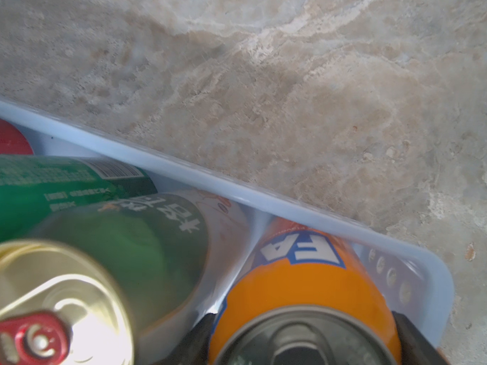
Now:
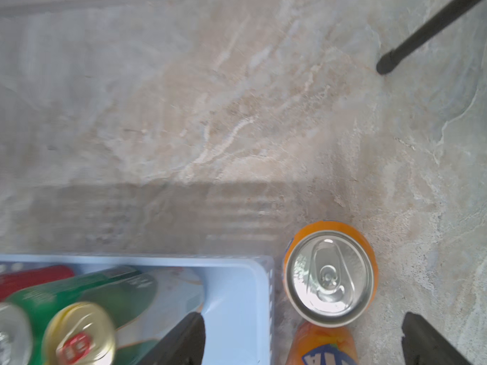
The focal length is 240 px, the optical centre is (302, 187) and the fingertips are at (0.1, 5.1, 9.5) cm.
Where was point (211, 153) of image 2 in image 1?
[313, 25]
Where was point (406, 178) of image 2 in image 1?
out of view
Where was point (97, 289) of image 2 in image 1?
[94, 213]
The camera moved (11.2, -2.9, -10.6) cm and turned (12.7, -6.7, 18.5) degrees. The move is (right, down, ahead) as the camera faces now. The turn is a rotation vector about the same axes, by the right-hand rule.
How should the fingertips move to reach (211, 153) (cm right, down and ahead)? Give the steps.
Match in image 1: (313, 25)
Lens distortion: small
Corrected for the turn = (313, 25) rotated by (-12.7, 6.7, -18.5) degrees = (300, 93)
Disparity in x = 300 - 211 = 89 px
Pixels from centre = 300 - 302 = -2 px
Depth = (focal length * move right - pixels from centre * move ahead) / disparity = (240 * 11.2 - (-2) * (-10.6)) / 89 = (2688 - 21.2) / 89 = 2666.8 / 89 = 30.0 cm
Right of the camera: about -11.4 cm
Down from the camera: about -4.0 cm
From the fingertips = (right, down, depth) - fingertips = (-11.4, -4.0, 30.0) - (0.1, 5.1, 9.5) = (-11.5, -9.1, 20.5) cm
Between the fingers? no
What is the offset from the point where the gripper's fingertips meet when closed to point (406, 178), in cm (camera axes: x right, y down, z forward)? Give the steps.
Match in image 1: out of view, so can't triangulate
Depth: about 25.9 cm
Right of the camera = (x - centre x) * depth / focal length = (406 - 302) * 25.9 / 240 = 11.2 cm
Down from the camera = (y - centre y) * depth / focal length = (178 - 187) * 25.9 / 240 = -1.0 cm
From the fingertips = (right, down, depth) - fingertips = (11.2, -1.0, 25.9) - (0.1, 5.1, 9.5) = (11.1, -6.1, 16.4) cm
Between the fingers? no
